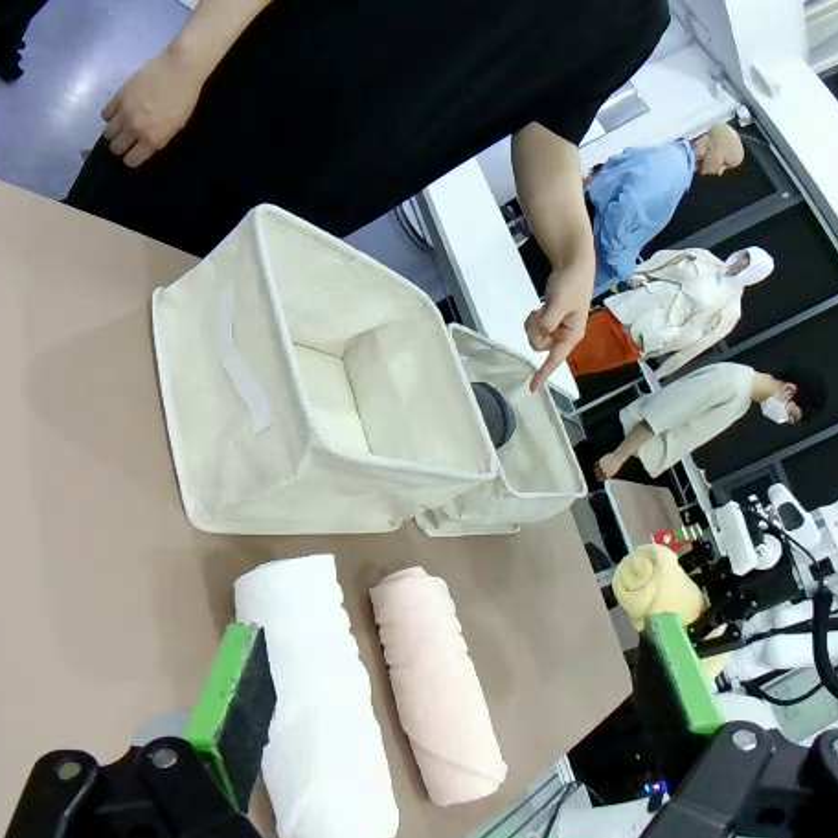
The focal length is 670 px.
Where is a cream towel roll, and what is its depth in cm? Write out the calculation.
Position in the image: (443, 715)
Edges: (395, 698), (476, 673)
Span in pixels = sqrt((476 - 395)^2 + (698 - 673)^2) = 85 px
True span: about 7.4 cm
Depth = focal length * true span / span in pixels = 670 * 7.4 / 85 = 58.3 cm
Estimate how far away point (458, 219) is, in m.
1.494
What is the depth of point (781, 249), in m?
3.574
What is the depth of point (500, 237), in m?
1.768
